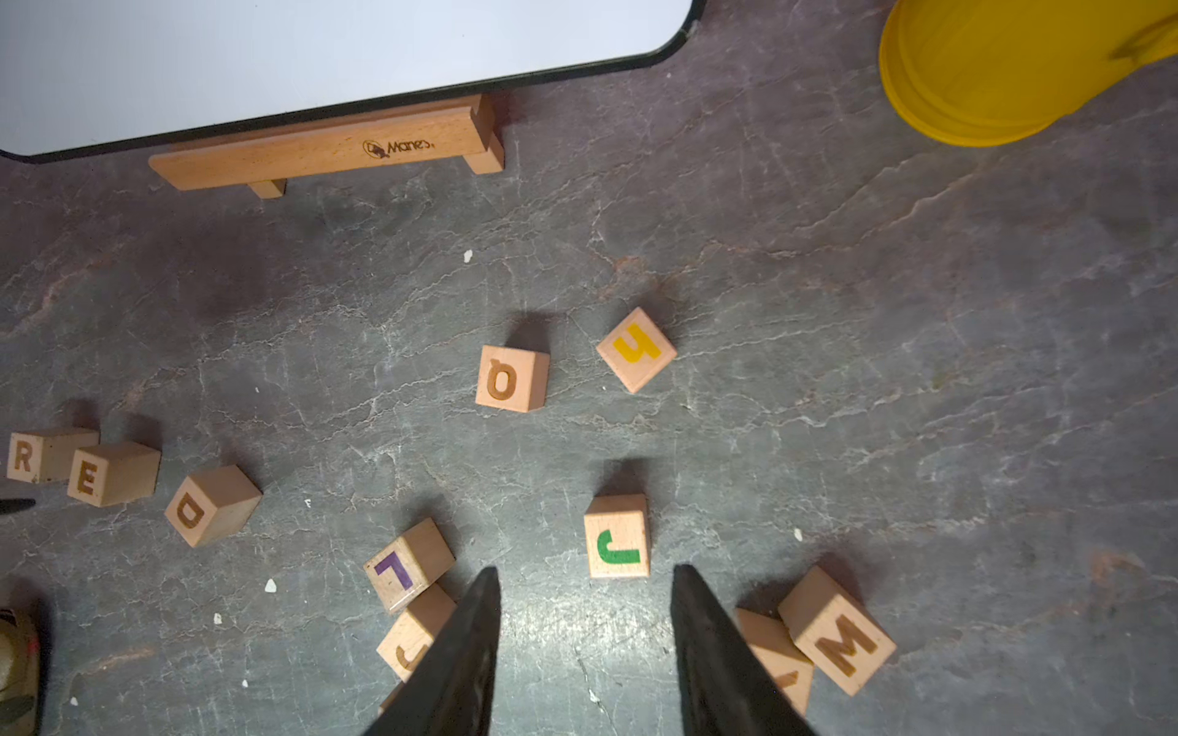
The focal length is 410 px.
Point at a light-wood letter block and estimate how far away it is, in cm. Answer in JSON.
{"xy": [832, 627], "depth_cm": 18.2}
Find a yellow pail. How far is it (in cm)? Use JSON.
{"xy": [988, 67], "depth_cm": 16.4}
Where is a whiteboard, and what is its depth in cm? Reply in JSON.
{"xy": [129, 72], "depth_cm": 20.3}
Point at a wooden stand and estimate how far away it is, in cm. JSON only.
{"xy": [448, 129], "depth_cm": 19.4}
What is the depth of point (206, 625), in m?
0.281
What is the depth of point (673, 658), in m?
0.223
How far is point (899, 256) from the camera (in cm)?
20.7
